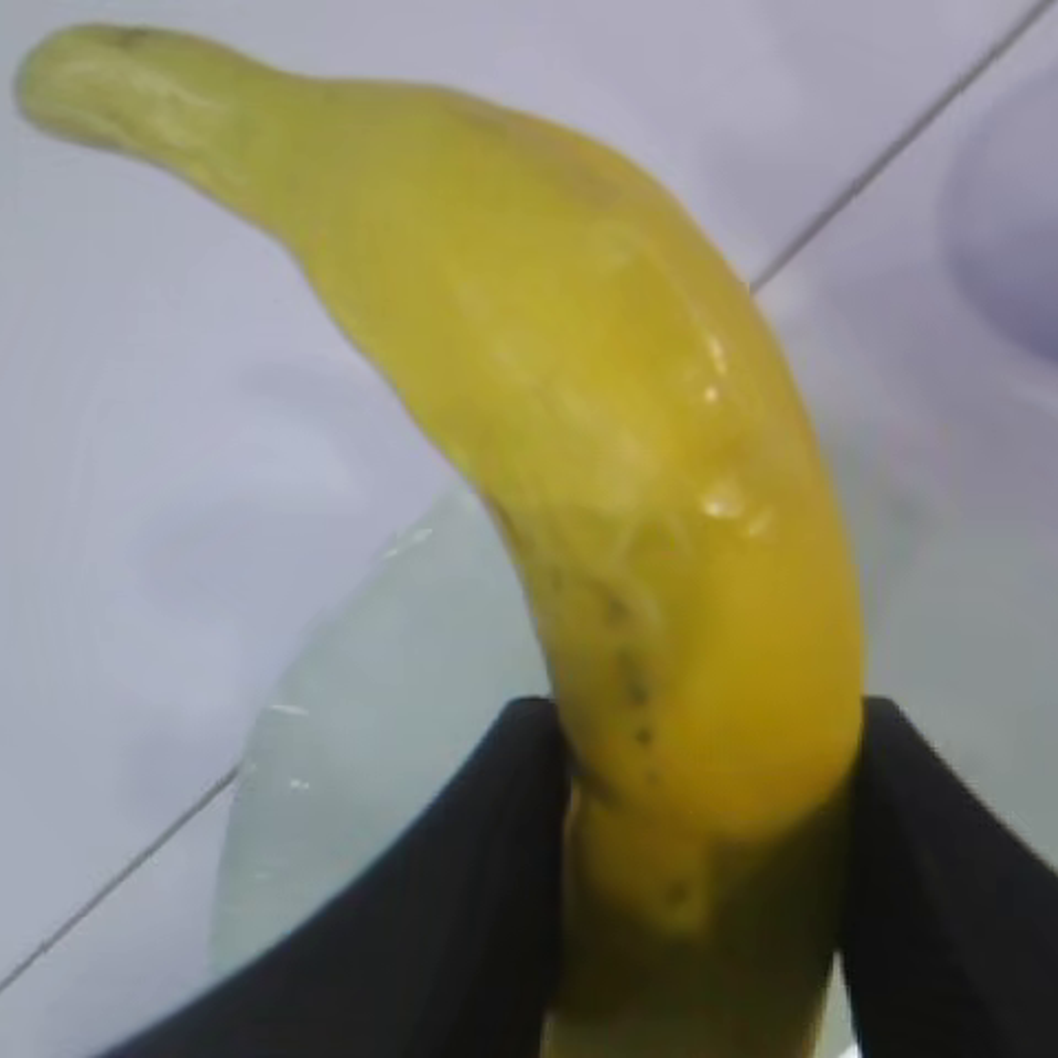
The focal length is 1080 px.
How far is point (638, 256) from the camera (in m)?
0.091
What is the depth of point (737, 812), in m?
0.097
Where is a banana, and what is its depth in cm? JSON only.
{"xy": [613, 463], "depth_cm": 8.9}
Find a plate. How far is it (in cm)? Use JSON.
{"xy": [1032, 728], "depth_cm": 24.4}
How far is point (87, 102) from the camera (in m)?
0.109
